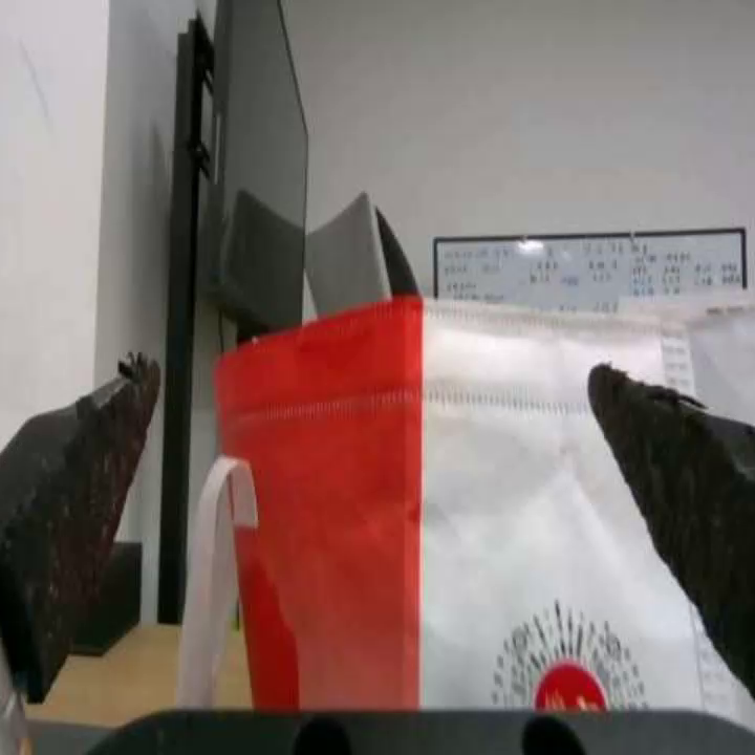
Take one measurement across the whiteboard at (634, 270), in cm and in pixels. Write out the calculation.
True size ≈ 159.6 cm
Edges: (434, 277), (746, 267)
Apparent size = √((746 - 434)² + (277 - 267)²) = 312 px
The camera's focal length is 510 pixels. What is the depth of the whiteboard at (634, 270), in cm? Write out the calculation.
Depth = focal length · true size / apparent size = 510 · 159.6 / 312 = 260.9 cm
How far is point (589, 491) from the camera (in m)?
0.170
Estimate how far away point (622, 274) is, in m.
2.654
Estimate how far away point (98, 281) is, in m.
0.847
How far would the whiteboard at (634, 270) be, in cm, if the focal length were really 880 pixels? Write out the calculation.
Depth = focal length · true size / apparent size = 880 · 159.6 / 312 = 450.2 cm
